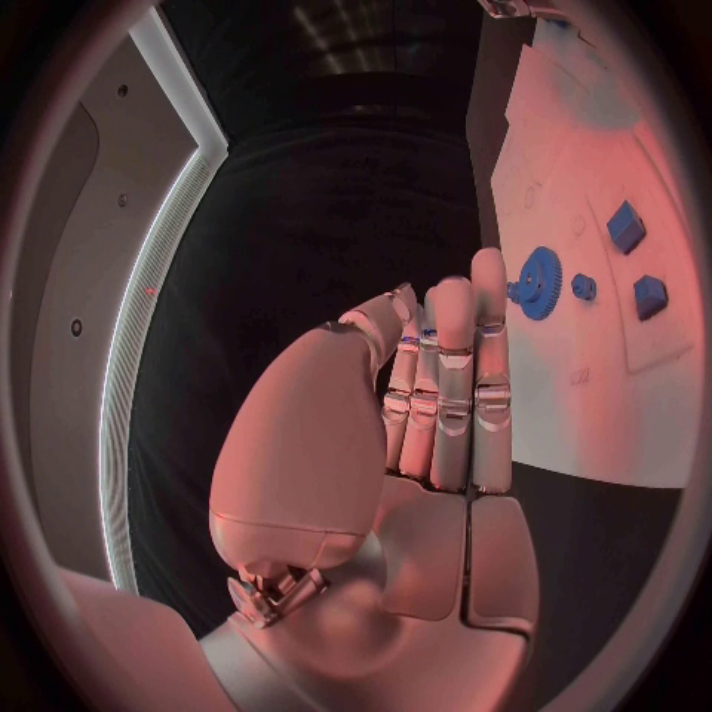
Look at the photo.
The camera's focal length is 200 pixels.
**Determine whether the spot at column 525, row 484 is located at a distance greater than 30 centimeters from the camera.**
Nope

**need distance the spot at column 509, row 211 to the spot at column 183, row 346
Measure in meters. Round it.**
~1.15 meters

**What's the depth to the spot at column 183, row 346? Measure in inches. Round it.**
~28 inches

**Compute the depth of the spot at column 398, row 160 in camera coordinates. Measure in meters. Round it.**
~0.71 meters

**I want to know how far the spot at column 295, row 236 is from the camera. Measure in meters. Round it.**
~0.71 meters

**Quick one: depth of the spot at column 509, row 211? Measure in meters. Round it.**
~0.21 meters

